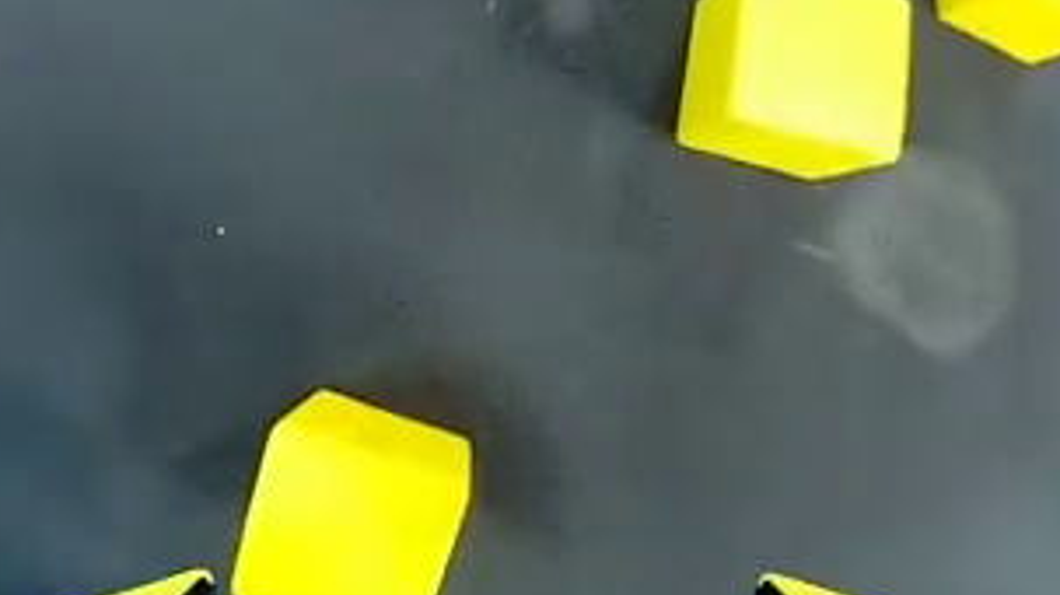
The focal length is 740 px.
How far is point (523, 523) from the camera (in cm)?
13.4
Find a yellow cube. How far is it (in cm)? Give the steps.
Pixel: (358, 491)
Edges: (255, 489), (448, 553)
Size in pixels = sqrt((448 - 255)**2 + (553 - 489)**2) = 203 px
Real size ~ 3.0 cm
Depth = focal length * real size / size in pixels = 740 * 3.0 / 203 = 10.9 cm
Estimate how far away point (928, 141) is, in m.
0.13
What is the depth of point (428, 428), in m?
0.13
